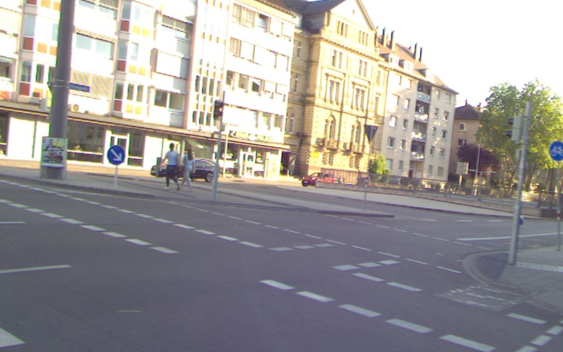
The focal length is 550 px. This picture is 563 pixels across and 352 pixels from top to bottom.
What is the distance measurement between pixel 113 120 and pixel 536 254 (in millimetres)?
35986

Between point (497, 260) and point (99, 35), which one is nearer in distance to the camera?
point (497, 260)

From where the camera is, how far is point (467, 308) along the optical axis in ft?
23.8

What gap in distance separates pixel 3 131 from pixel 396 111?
47.7m

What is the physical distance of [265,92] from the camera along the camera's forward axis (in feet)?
181

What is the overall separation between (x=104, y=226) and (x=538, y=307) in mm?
7973

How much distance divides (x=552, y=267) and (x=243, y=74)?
144ft

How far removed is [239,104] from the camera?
5340 centimetres

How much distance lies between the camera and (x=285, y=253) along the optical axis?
10289 millimetres

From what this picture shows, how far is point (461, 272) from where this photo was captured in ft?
33.8

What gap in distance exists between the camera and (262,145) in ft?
179

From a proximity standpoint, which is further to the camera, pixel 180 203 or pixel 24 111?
pixel 24 111

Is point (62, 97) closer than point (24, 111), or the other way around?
point (62, 97)

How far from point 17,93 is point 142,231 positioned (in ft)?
110

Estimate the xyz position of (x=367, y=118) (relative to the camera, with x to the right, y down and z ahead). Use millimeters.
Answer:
(10871, -6902, 67669)

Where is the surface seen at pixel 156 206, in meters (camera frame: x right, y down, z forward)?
(-3.38, 0.83, 15.60)

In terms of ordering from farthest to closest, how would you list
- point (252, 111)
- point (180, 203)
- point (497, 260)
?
point (252, 111) > point (180, 203) > point (497, 260)

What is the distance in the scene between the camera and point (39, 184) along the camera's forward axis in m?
17.6

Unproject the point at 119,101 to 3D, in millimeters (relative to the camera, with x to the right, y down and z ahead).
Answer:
(-12447, -5532, 45025)

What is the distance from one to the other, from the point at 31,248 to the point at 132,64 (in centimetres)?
3909

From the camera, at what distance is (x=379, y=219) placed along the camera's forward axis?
20.2 meters

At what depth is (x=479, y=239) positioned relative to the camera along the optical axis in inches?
674

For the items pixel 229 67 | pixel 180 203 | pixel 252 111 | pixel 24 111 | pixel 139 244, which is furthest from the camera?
pixel 252 111
